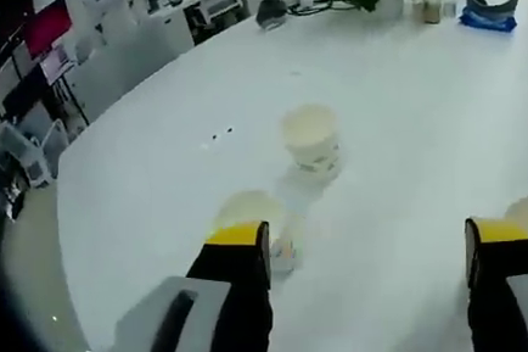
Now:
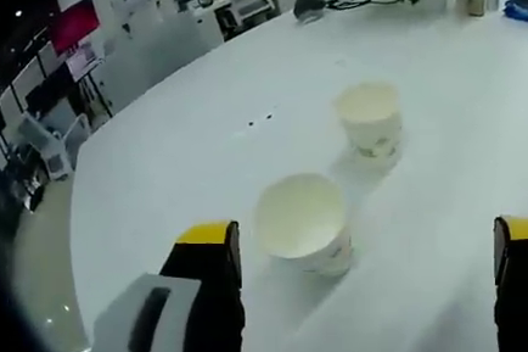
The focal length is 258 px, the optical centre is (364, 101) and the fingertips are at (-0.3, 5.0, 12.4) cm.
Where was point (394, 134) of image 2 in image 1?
[332, 153]
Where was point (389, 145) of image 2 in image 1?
[328, 162]
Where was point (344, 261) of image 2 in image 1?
[287, 261]
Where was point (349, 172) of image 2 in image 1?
[295, 184]
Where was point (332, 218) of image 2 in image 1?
[275, 229]
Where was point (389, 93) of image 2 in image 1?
[328, 115]
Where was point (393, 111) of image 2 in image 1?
[328, 134]
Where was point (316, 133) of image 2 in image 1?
[269, 147]
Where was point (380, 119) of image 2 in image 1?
[315, 143]
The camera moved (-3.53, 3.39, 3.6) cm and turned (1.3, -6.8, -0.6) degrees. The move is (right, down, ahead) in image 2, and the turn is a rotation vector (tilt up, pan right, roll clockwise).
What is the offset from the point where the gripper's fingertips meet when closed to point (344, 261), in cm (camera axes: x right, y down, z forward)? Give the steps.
Match in image 1: (287, 261)
Lens distortion: too large to triangulate
Depth ≈ 18.0 cm
Right of the camera ≈ -1.6 cm
Down from the camera ≈ 13.0 cm
From the fingertips = (right, down, depth) − fingertips = (-1.6, 13.0, 18.0) − (-0.3, 5.0, 12.4) = (-1.3, 8.0, 5.6) cm
Between the fingers? no
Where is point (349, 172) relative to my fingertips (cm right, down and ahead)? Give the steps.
Match in image 1: (295, 184)
Lens distortion: too large to triangulate
Depth ≈ 29.6 cm
Right of the camera ≈ -1.8 cm
Down from the camera ≈ 8.4 cm
From the fingertips = (right, down, depth) − fingertips = (-1.8, 8.4, 29.6) − (-0.3, 5.0, 12.4) = (-1.5, 3.4, 17.2) cm
Between the fingers? no
